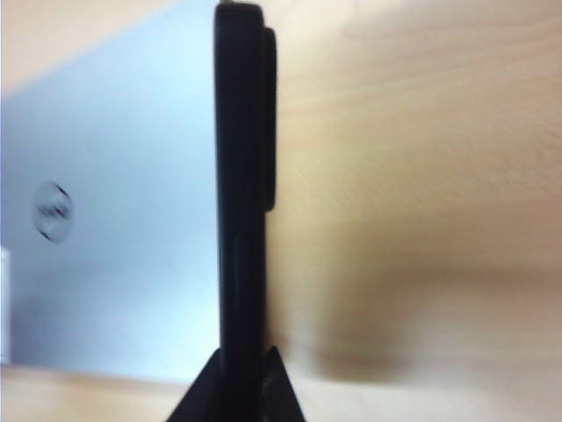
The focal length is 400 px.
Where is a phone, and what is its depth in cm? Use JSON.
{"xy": [244, 44], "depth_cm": 7.4}
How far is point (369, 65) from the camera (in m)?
0.199
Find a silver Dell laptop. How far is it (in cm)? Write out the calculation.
Pixel: (110, 201)
Edge pixels: (106, 41), (111, 375)
Apparent size = √((111 − 106)² + (375 − 41)²) = 334 px
Physical size ≈ 22.0 cm
Distance from the camera = focal length × physical size ÷ apparent size = 400 × 22.0 ÷ 334 = 26.3 cm
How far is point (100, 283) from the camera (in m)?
0.262
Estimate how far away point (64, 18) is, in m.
0.343
